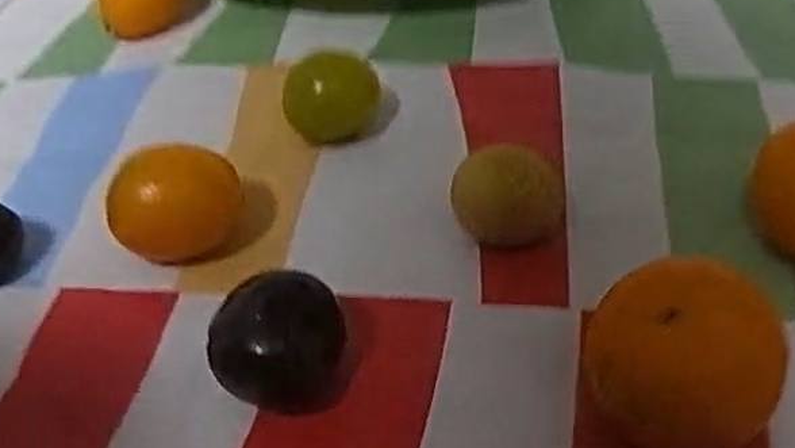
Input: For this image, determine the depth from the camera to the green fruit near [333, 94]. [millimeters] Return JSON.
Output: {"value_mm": 233}
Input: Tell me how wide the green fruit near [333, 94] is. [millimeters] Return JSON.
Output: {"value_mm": 28}
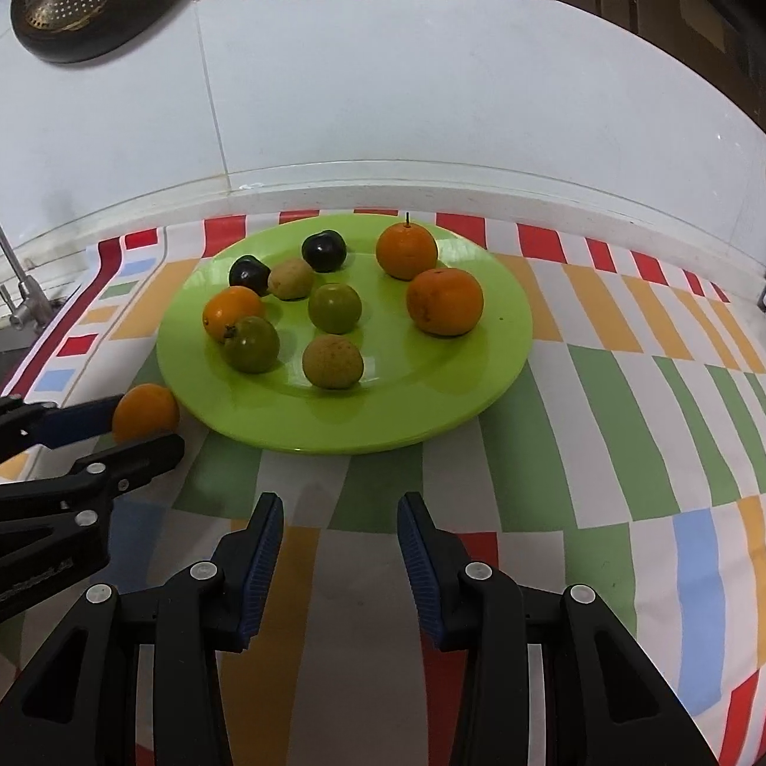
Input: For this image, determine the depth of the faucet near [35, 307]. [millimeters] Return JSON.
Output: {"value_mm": 268}
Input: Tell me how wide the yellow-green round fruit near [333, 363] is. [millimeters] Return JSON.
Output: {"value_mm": 28}
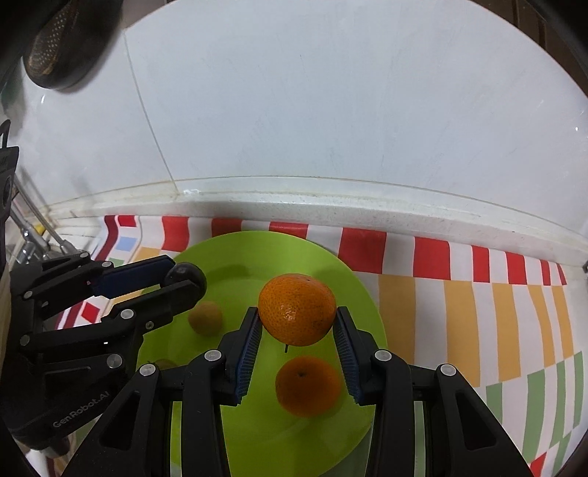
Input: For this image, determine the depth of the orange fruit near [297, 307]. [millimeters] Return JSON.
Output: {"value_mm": 101}
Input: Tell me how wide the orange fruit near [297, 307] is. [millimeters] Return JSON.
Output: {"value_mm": 39}
